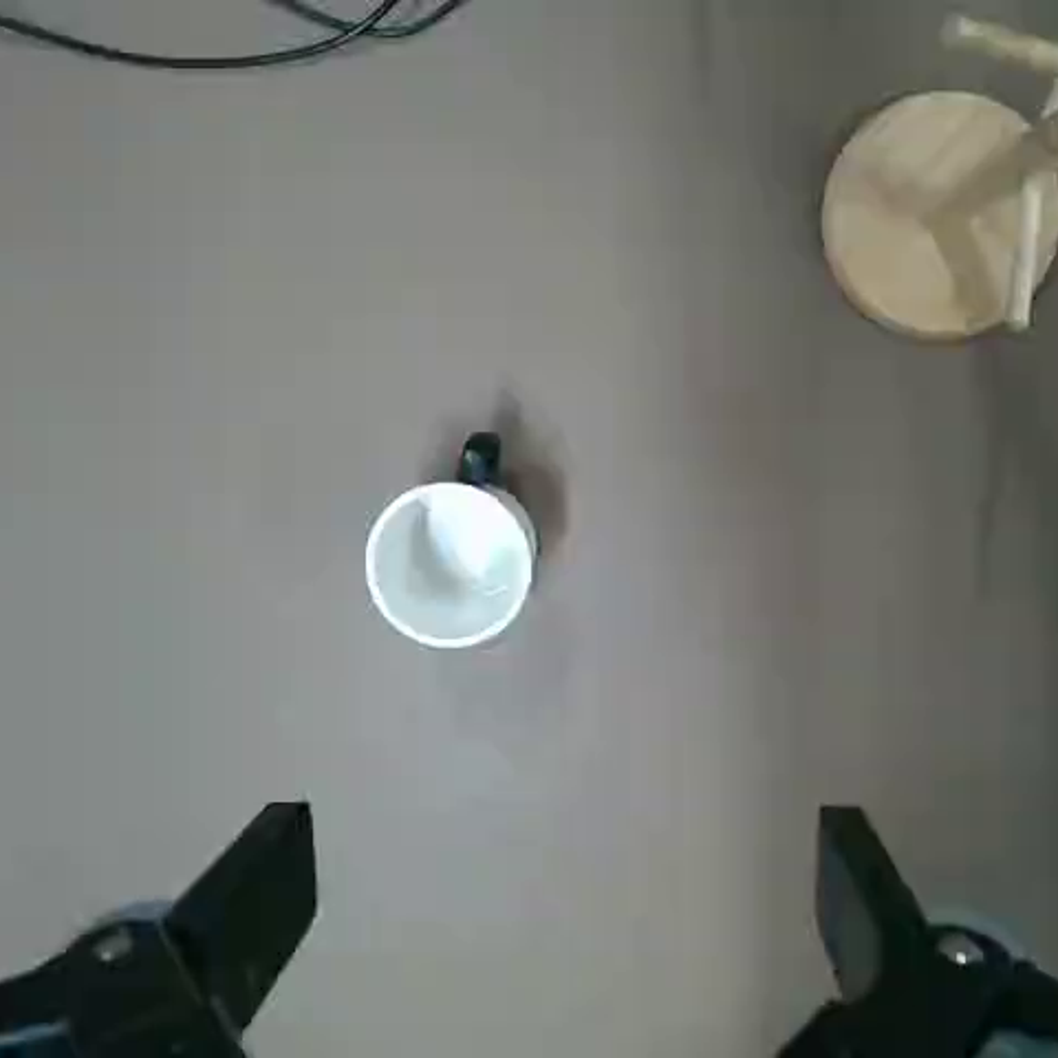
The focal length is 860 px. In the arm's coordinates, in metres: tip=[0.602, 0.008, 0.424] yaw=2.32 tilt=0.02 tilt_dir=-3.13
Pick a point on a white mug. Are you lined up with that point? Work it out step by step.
White mug: pixel (452, 545)
Where the gripper would land: (607, 545)
Error right in the picture ≈ -0.103 m
Error up in the picture ≈ 0.002 m
Picture right, in the arm's axes = (cos(yaw), sin(yaw)) = (cos(2.32), sin(2.32)) = (-0.681, 0.732)
Picture up, in the arm's axes = (-sin(yaw), cos(yaw)) = (-0.732, -0.681)
Move = error right · picture right + error up · picture up = -0.103 · (-0.681, 0.732) + 0.002 · (-0.732, -0.681) = (0.069, -0.077) m
Goal = tip + move = (0.602, 0.008) + (0.069, -0.077) = (0.671, -0.069) m
Distance to move = √(0.069² + (-0.077)²) = 0.103 m
Lined up (within 0.02 m)? 0.103 ≥ 0.02, so no
